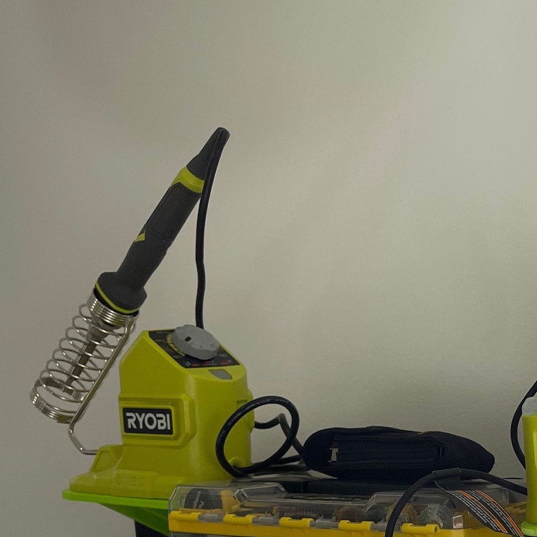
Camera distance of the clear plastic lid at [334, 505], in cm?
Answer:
About 107.0 cm.
